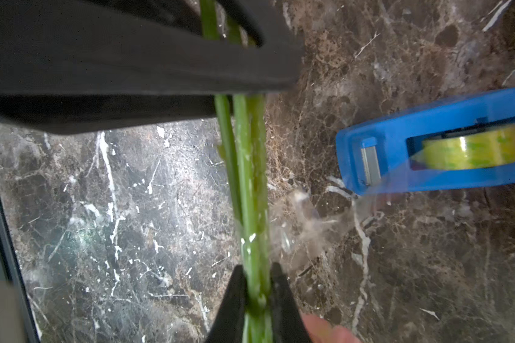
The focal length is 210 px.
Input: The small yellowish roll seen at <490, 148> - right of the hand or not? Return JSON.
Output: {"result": true}
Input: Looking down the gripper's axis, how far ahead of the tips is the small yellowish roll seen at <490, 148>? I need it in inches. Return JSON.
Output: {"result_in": 1.7}
